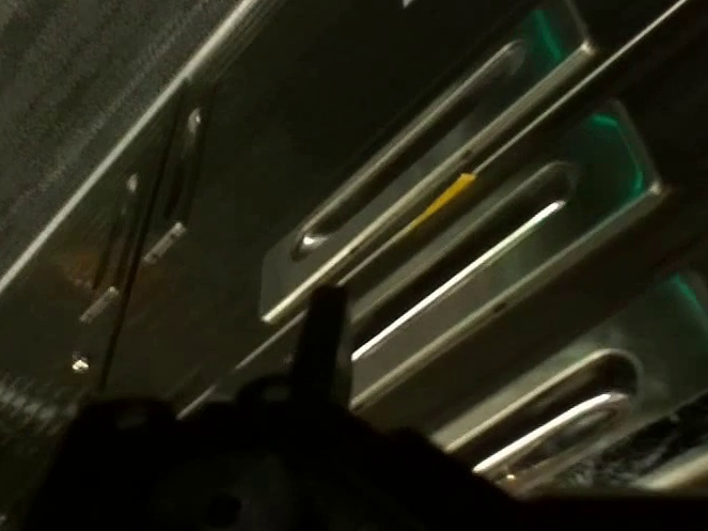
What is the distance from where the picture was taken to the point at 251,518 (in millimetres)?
118

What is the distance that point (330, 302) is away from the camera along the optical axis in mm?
149

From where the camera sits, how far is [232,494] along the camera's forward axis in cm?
11.6

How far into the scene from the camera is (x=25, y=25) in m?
1.016

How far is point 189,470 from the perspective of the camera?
0.110 metres

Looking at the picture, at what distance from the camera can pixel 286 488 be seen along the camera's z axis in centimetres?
11.2

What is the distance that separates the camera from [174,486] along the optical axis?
106 mm
